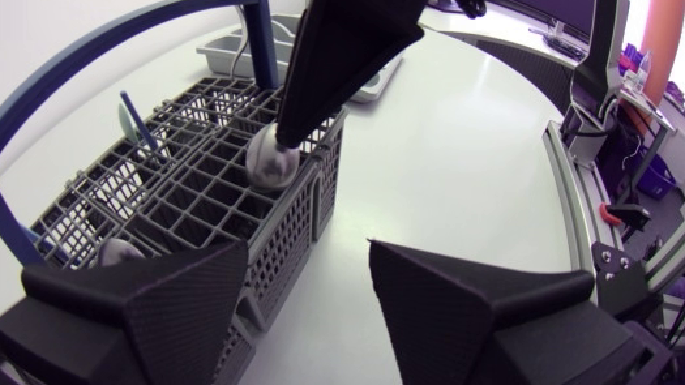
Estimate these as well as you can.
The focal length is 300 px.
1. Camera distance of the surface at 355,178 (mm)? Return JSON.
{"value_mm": 341}
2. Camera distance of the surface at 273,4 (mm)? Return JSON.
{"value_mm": 992}
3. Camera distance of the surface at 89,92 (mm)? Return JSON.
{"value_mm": 442}
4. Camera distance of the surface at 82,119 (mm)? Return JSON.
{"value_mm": 385}
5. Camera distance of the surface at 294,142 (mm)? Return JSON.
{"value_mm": 115}
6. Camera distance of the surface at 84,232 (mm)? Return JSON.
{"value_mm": 118}
